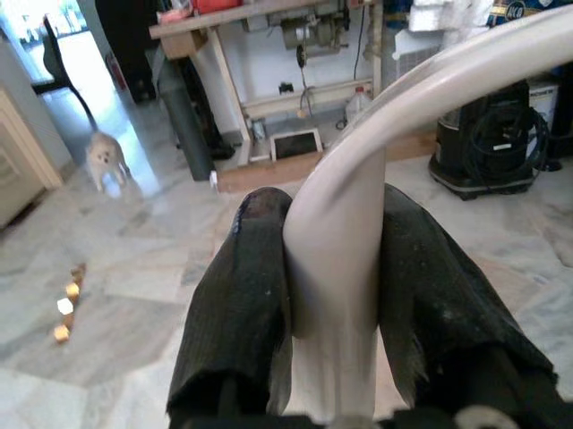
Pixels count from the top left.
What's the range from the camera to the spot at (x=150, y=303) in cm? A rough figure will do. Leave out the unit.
110
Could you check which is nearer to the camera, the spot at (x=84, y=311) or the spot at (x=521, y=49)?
spot at (x=521, y=49)
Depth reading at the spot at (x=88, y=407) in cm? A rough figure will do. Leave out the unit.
87
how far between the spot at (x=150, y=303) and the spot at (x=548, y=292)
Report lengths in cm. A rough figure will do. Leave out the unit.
109
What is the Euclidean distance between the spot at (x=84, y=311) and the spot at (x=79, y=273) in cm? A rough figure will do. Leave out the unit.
22
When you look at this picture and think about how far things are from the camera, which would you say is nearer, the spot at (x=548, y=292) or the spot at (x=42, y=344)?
spot at (x=548, y=292)
